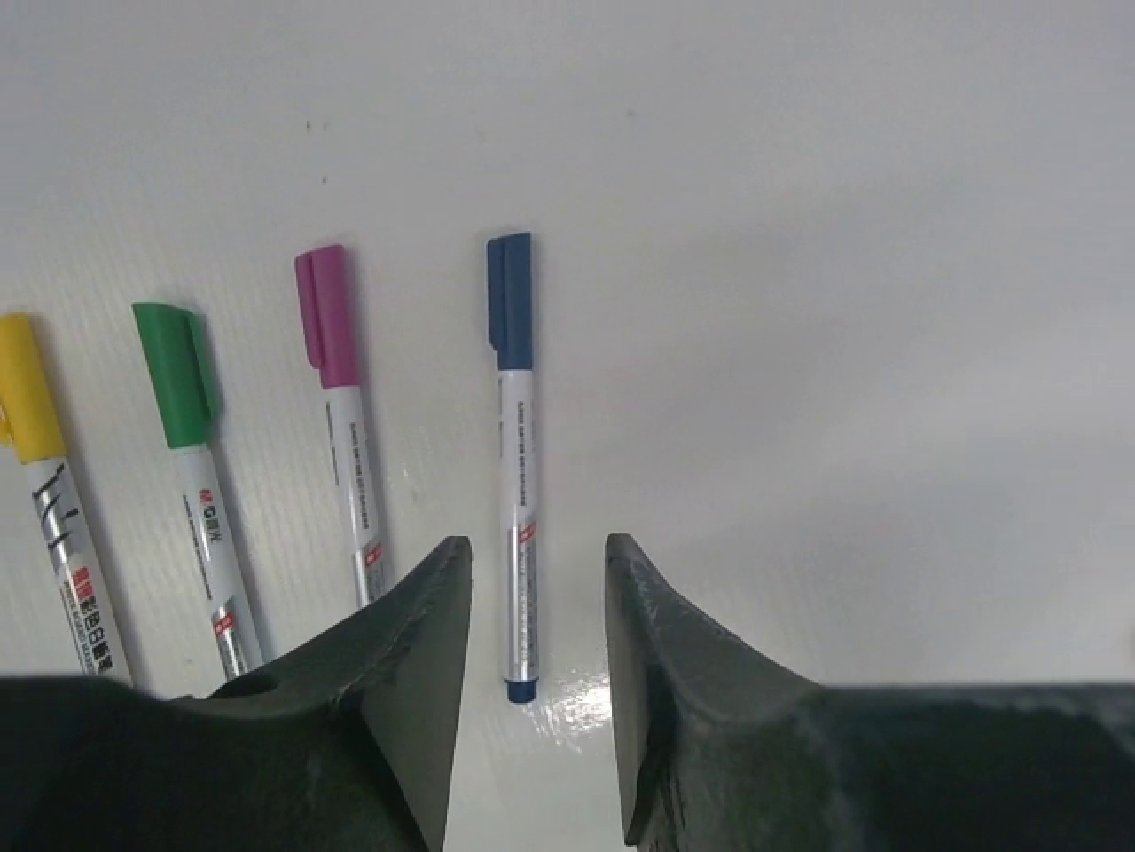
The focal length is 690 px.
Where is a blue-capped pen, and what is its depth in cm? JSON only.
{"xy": [518, 462], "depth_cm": 20.8}
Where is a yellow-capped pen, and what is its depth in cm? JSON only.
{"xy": [54, 517], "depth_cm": 19.0}
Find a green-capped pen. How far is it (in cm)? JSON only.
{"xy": [195, 471], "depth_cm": 19.3}
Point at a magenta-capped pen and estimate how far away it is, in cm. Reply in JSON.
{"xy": [341, 419], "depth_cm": 19.8}
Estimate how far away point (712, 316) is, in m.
0.218
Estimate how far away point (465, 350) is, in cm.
20.9
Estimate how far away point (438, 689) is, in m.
0.110
